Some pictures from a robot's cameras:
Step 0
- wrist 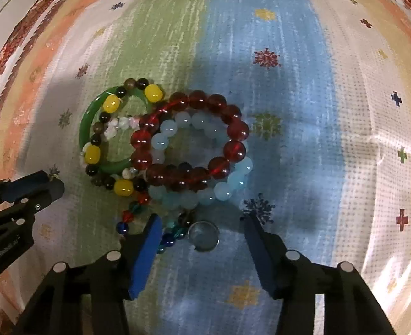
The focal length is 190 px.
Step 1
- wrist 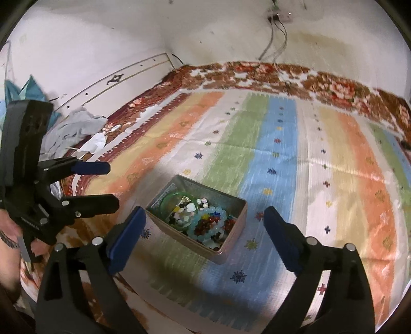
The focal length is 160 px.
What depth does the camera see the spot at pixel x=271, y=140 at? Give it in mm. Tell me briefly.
417 millimetres.
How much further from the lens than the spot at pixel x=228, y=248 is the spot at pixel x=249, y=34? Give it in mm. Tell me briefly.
Close to 594 millimetres.
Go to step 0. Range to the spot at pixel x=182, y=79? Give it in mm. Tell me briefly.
Close to 140 millimetres.
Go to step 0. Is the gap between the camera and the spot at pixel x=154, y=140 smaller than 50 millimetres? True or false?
false
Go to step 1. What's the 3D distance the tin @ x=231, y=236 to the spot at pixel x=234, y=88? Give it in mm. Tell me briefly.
My estimate is 761 millimetres.
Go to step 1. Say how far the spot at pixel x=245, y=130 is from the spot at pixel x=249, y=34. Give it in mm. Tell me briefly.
903 millimetres
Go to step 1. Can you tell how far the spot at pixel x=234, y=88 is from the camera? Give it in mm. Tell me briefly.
The camera is 749 millimetres from the spot at pixel x=234, y=88.
